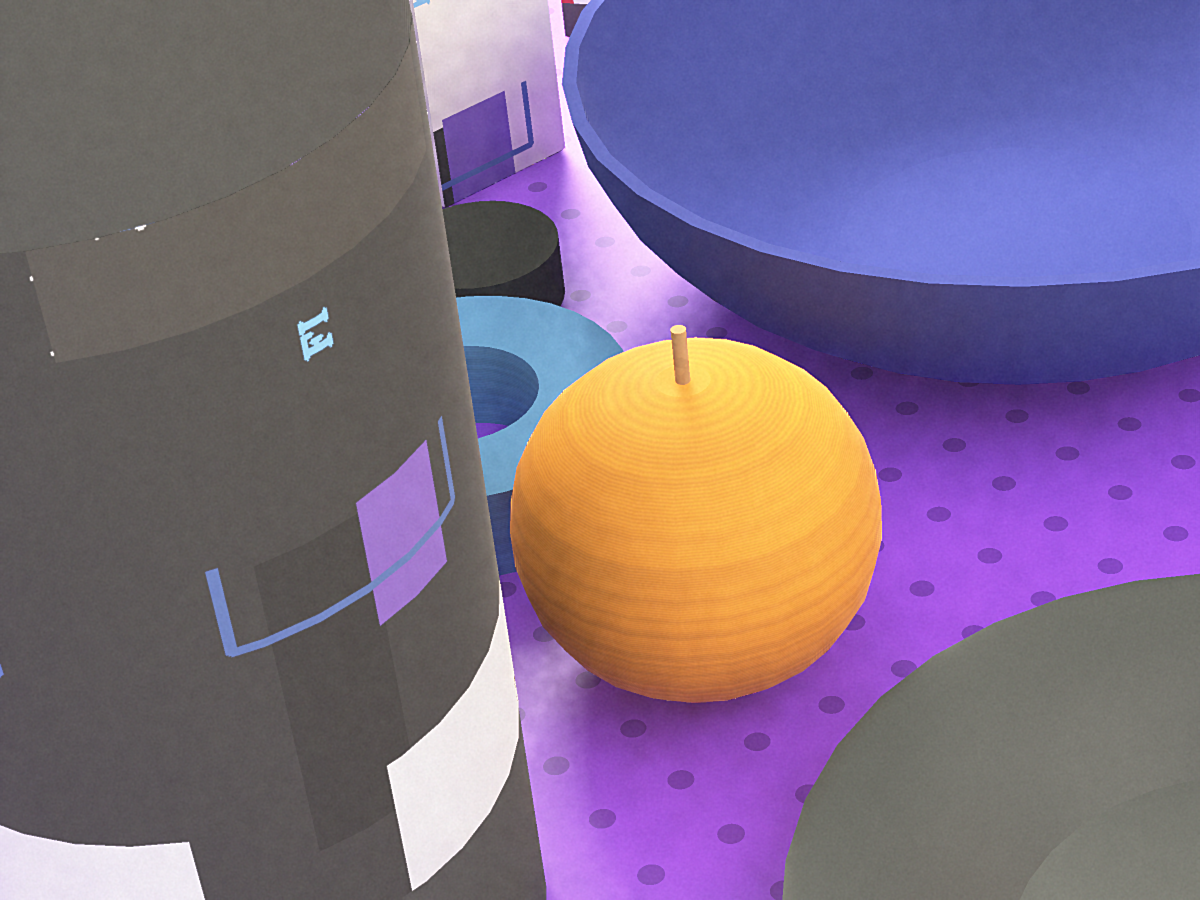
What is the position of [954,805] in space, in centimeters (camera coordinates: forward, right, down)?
(38.3, 5.6, 5.6)

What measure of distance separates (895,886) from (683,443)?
0.252ft

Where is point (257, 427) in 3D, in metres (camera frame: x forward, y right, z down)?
(0.286, -0.040, -0.003)

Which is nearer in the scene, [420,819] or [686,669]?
[420,819]

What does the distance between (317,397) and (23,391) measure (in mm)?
35

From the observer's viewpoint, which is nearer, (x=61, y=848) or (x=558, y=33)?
(x=61, y=848)

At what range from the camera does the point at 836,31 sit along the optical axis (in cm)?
57.1

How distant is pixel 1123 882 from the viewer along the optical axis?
37.6 cm

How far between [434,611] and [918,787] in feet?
0.32

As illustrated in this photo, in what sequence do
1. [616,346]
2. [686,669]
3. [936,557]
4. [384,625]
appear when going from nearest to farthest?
[384,625]
[686,669]
[936,557]
[616,346]

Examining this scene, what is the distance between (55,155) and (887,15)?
0.35m

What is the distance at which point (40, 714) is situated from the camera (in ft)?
1.00

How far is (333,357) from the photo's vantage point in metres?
0.29

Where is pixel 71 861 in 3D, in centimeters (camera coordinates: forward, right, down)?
(32.2, -7.0, 5.4)

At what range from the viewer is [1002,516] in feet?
1.50

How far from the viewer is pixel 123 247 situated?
0.872ft

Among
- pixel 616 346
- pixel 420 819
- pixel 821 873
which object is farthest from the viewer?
pixel 616 346

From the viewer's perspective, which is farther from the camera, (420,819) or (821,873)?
(821,873)

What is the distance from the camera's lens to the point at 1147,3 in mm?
564

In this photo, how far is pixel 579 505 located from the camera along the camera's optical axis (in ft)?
1.29

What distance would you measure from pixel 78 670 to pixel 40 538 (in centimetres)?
2.1

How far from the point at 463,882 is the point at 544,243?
0.20 metres

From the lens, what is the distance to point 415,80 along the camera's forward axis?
29.7cm
